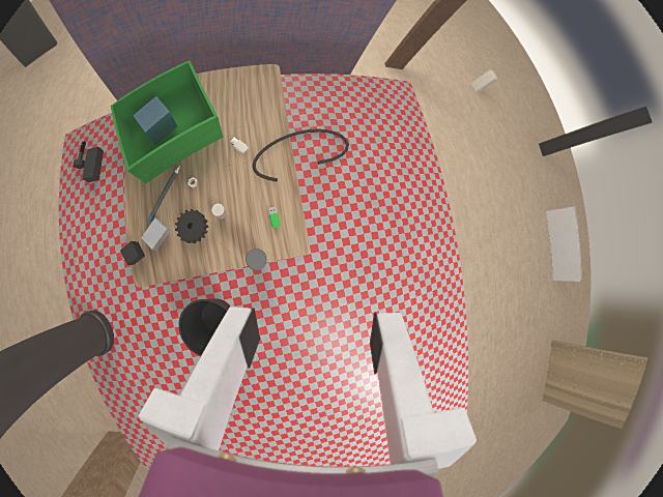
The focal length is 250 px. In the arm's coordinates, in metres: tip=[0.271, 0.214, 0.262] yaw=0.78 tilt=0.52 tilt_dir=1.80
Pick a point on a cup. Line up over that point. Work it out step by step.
Cup: at (201, 322)
Going straight down, the gripper lands at: (277, 279)
Gap right in the image ≈ -0.135 m
Gap up in the image ≈ -0.077 m
Image right, in the arm's axes = (cos(yaw), sin(yaw)) = (cos(0.78), sin(0.78)) = (0.711, 0.703)
Image up, in the arm's axes = (-sin(yaw), cos(yaw)) = (-0.703, 0.711)
Move = gap right * image right + gap up * image up = -0.135 * (0.711, 0.703) + (-0.077) * (-0.703, 0.711) = (-0.042, -0.150) m
Target = tip + move = (0.271, 0.214) + (-0.042, -0.150) = (0.229, 0.064) m
Distance to move = sqrt((-0.042)^2 + (-0.150)^2) = 0.156 m
Already lined up (within 0.02 m)? 0.156 >= 0.02, so no
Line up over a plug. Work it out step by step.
Plug: at (274, 217)
Going straight down, the gripper lands at: (277, 279)
Gap right in the image ≈ -0.010 m
Gap up in the image ≈ 0.107 m
Image right, in the arm's axes = (cos(yaw), sin(yaw)) = (cos(0.78), sin(0.78)) = (0.711, 0.703)
Image up, in the arm's axes = (-sin(yaw), cos(yaw)) = (-0.703, 0.711)
Move = gap right * image right + gap up * image up = -0.010 * (0.711, 0.703) + 0.107 * (-0.703, 0.711) = (-0.082, 0.069) m
Target = tip + move = (0.271, 0.214) + (-0.082, 0.069) = (0.189, 0.283) m
Distance to move = sqrt((-0.082)^2 + 0.069^2) = 0.107 m
Already lined up (within 0.02 m)? 0.107 >= 0.02, so no
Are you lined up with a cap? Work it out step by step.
Cap: at (219, 211)
Going straight down, the gripper lands at: (277, 279)
Gap right in the image ≈ -0.102 m
Gap up in the image ≈ 0.110 m
Image right, in the arm's axes = (cos(yaw), sin(yaw)) = (cos(0.78), sin(0.78)) = (0.711, 0.703)
Image up, in the arm's axes = (-sin(yaw), cos(yaw)) = (-0.703, 0.711)
Move = gap right * image right + gap up * image up = -0.102 * (0.711, 0.703) + 0.110 * (-0.703, 0.711) = (-0.150, 0.007) m
Target = tip + move = (0.271, 0.214) + (-0.150, 0.007) = (0.121, 0.221) m
Distance to move = sqrt((-0.150)^2 + 0.007^2) = 0.150 m
Lined up (within 0.02 m)? 0.150 >= 0.02, so no
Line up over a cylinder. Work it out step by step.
Cylinder: at (256, 259)
Going straight down, the gripper lands at: (277, 279)
Gap right in the image ≈ -0.036 m
Gap up in the image ≈ 0.035 m
Image right, in the arm's axes = (cos(yaw), sin(yaw)) = (cos(0.78), sin(0.78)) = (0.711, 0.703)
Image up, in the arm's axes = (-sin(yaw), cos(yaw)) = (-0.703, 0.711)
Move = gap right * image right + gap up * image up = -0.036 * (0.711, 0.703) + 0.035 * (-0.703, 0.711) = (-0.050, 0.000) m
Target = tip + move = (0.271, 0.214) + (-0.050, 0.000) = (0.221, 0.214) m
Distance to move = sqrt((-0.050)^2 + 0.000^2) = 0.050 m
Already lined up (within 0.02 m)? 0.050 >= 0.02, so no
